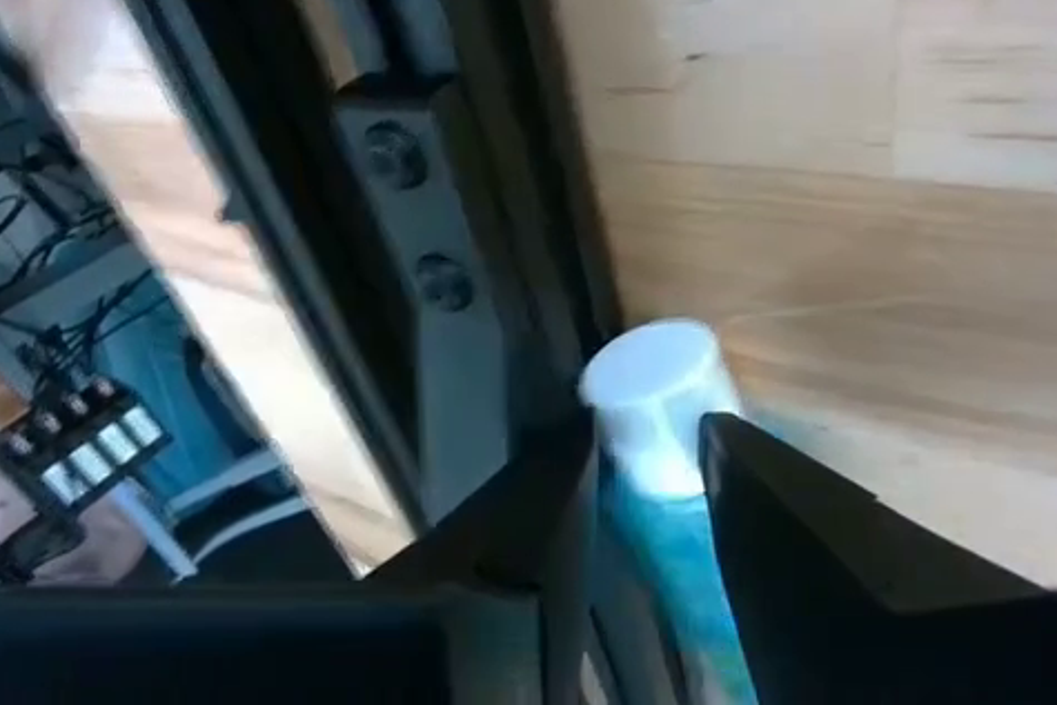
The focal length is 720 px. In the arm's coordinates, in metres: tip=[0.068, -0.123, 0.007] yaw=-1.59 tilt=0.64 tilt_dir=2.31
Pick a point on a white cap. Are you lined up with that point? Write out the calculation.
White cap: at (650, 376)
Where the gripper would land if lowered straight down: (651, 437)
Error right in the image ~ -0.002 m
Error up in the image ~ 0.009 m
Image right, in the arm's axes = (cos(yaw), sin(yaw)) = (cos(-1.59), sin(-1.59)) = (-0.019, -1.000)
Image up, in the arm's axes = (-sin(yaw), cos(yaw)) = (1.000, -0.019)
Move = error right * image right + error up * image up = -0.002 * (-0.019, -1.000) + 0.009 * (1.000, -0.019) = (0.009, 0.002) m
Goal = tip + move = (0.068, -0.123) + (0.009, 0.002) = (0.077, -0.121) m
Length of the move = sqrt(0.009**2 + 0.002**2) = 0.009 m
Lined up (within 0.02 m)? 0.009 < 0.02, so yes
